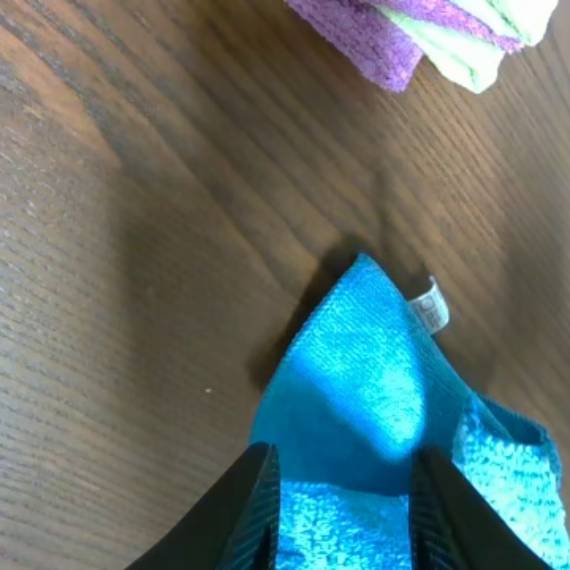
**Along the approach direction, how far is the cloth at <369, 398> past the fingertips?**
10.0 cm

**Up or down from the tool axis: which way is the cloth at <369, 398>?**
down

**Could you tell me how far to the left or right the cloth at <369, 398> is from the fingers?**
right: 1.3 cm

